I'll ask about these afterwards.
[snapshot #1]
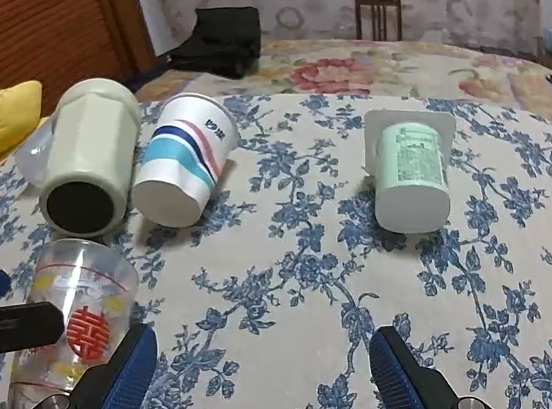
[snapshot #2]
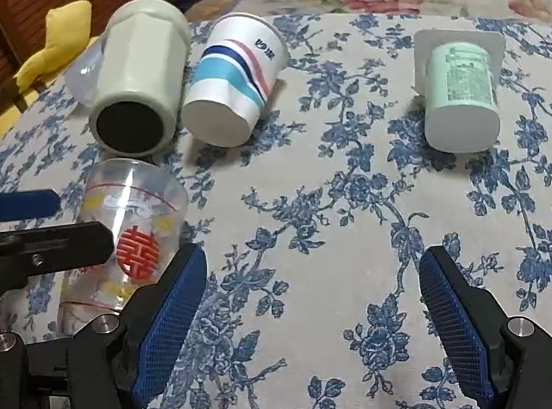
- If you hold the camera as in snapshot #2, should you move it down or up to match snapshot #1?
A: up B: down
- A
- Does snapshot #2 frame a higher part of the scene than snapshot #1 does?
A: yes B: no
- B
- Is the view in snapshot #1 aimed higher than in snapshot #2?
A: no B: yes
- B
